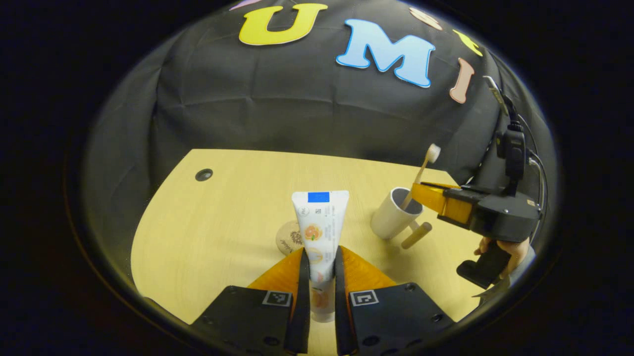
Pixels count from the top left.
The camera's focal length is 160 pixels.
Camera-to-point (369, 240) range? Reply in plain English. Somewhere near 32.4 cm.
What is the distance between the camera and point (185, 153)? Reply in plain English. It's about 65.1 cm away.
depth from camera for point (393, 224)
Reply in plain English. The depth is 28.8 cm.
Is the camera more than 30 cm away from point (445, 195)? nope
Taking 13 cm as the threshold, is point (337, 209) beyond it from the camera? nope
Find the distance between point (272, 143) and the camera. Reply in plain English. Roughly 67.6 cm from the viewpoint.
